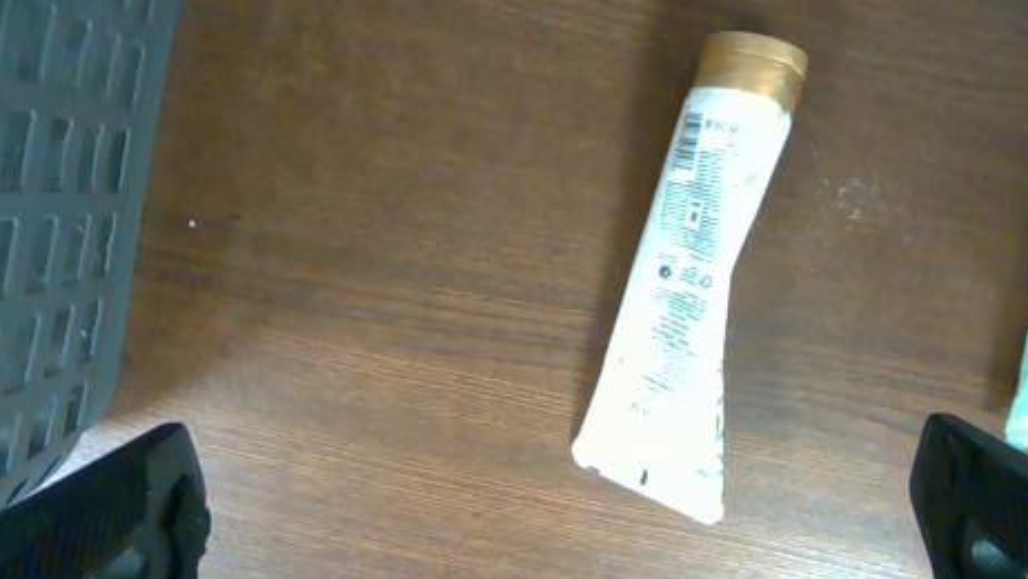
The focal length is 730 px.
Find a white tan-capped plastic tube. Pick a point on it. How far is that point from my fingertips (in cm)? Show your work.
Where the fingertips would meet: at (555, 460), depth ≈ 9.5 cm
White tan-capped plastic tube: at (653, 428), depth ≈ 32.4 cm
Ahead = object depth − fingertip depth = 32.4 − 9.5 = 22.9 cm
Right of the fingertips ≈ 4.1 cm
Down from the fingertips ≈ 6.7 cm
Straight-line distance = √(ahead² + right² + down²) = √(22.9² + 4.1² + 6.7²) = 24.2 cm
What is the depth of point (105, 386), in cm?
33.8
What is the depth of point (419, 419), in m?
0.354
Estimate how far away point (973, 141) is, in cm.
36.1
